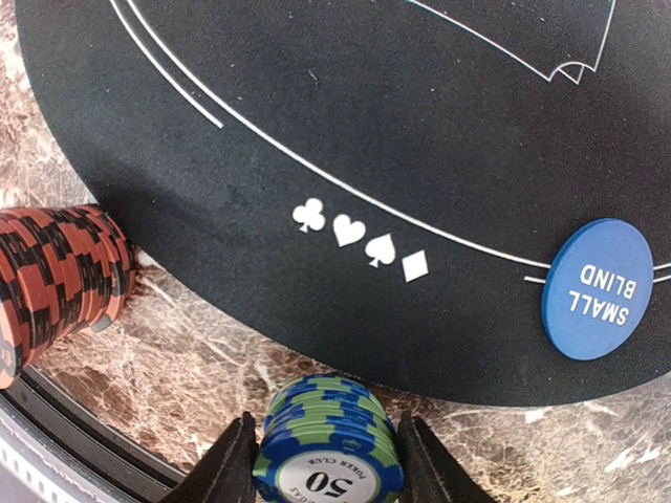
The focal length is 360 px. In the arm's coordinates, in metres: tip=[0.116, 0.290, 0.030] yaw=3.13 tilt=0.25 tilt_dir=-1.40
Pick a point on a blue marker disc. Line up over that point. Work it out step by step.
Blue marker disc: at (598, 290)
Spot straight below the gripper: (327, 434)
Offset right in the image ≈ 0.087 m
Offset up in the image ≈ 0.038 m
Image right, in the arm's axes = (cos(yaw), sin(yaw)) = (cos(3.13), sin(3.13)) = (-1.000, 0.012)
Image up, in the arm's axes = (-sin(yaw), cos(yaw)) = (-0.012, -1.000)
Move = offset right × image right + offset up × image up = 0.087 × (-1.000, 0.012) + 0.038 × (-0.012, -1.000) = (-0.087, -0.037) m
New position = tip + move = (0.116, 0.290) + (-0.087, -0.037) = (0.029, 0.253) m
Length of the move = √((-0.087)² + (-0.037)²) = 0.095 m
Lined up to begin with (within 0.02 m)? 0.095 ≥ 0.02, so no
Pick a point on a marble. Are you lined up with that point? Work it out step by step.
Marble: at (175, 369)
Spot straight below the gripper: (327, 434)
Offset right in the image ≈ -0.054 m
Offset up in the image ≈ 0.006 m
Image right, in the arm's axes = (cos(yaw), sin(yaw)) = (cos(3.13), sin(3.13)) = (-1.000, 0.012)
Image up, in the arm's axes = (-sin(yaw), cos(yaw)) = (-0.012, -1.000)
Move = offset right × image right + offset up × image up = -0.054 × (-1.000, 0.012) + 0.006 × (-0.012, -1.000) = (0.054, -0.007) m
New position = tip + move = (0.116, 0.290) + (0.054, -0.007) = (0.170, 0.283) m
Length of the move = √(0.054² + (-0.007)²) = 0.054 m
Lined up (within 0.02 m)? 0.054 ≥ 0.02, so no
